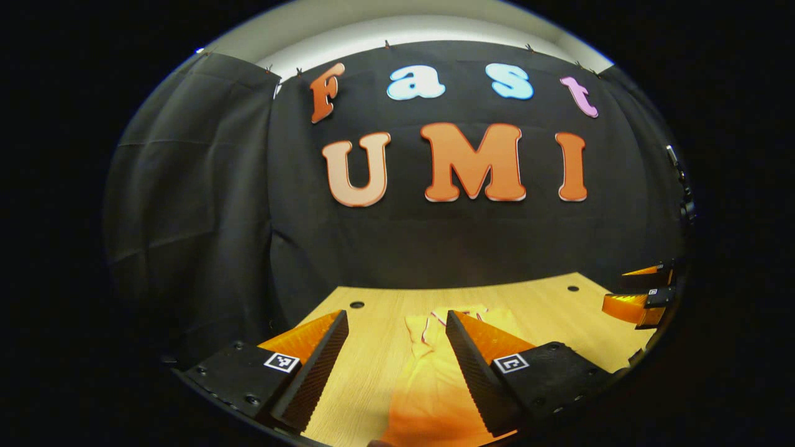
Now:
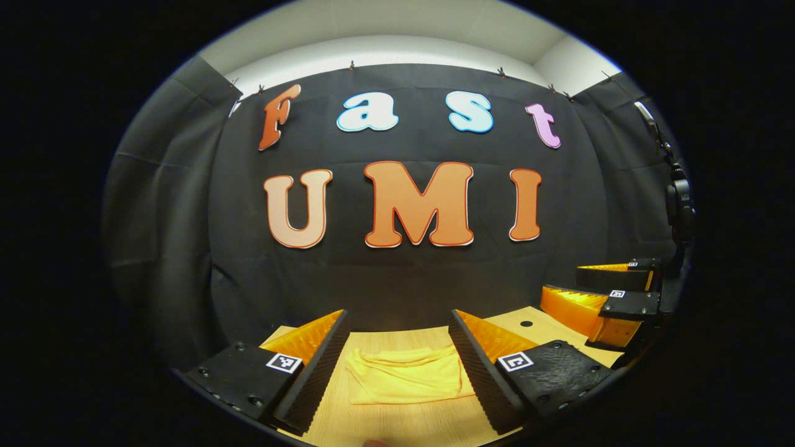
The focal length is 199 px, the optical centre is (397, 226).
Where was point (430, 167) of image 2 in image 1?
[481, 128]
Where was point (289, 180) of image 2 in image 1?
[348, 145]
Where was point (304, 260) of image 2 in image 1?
[365, 218]
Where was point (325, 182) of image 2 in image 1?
[384, 144]
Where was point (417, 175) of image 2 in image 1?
[470, 135]
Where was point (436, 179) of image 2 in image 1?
[488, 138]
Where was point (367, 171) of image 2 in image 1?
[424, 132]
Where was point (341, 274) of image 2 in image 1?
[403, 229]
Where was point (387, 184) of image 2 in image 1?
[443, 143]
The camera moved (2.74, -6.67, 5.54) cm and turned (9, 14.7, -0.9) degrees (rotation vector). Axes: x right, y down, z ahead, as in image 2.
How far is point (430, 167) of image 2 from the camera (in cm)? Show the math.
Match in image 1: (481, 128)
Lens distortion: too large to triangulate
Estimated depth ≈ 65.4 cm
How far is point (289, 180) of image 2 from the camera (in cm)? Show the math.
Match in image 1: (348, 145)
Lens distortion: too large to triangulate
Estimated depth ≈ 68.3 cm
